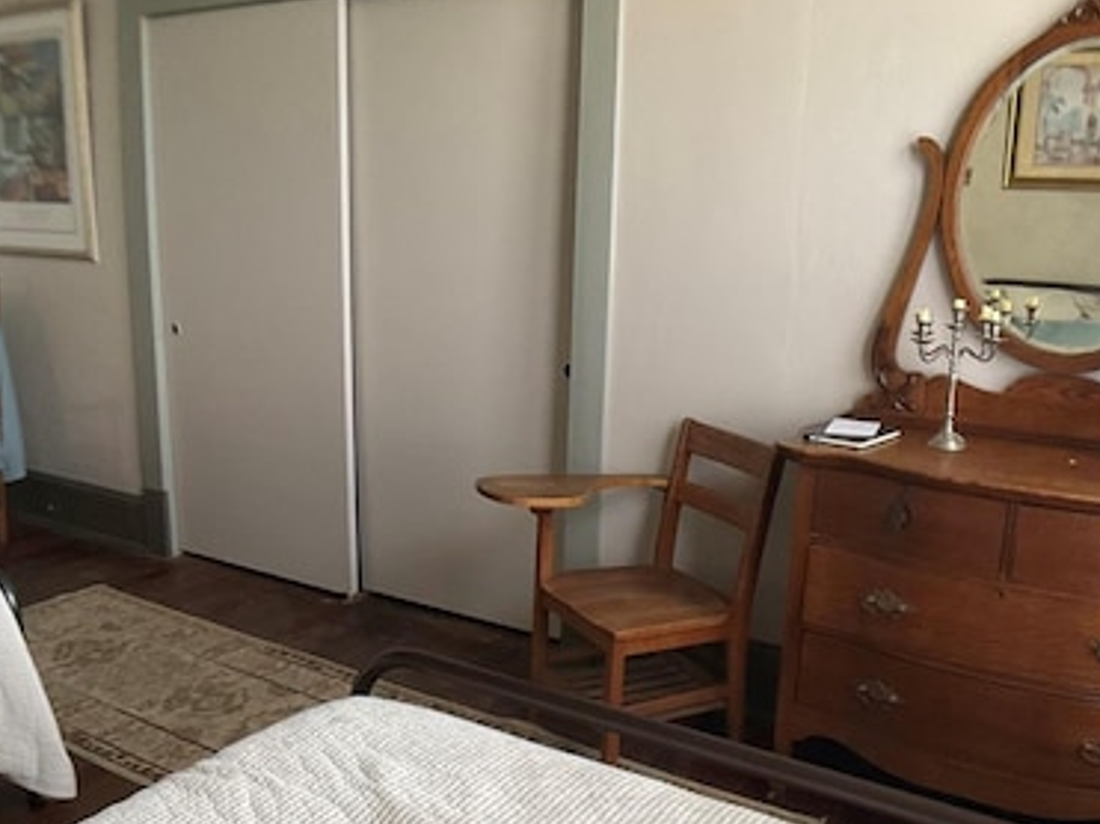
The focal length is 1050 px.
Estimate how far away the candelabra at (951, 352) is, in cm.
240.9
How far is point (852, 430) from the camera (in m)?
2.346
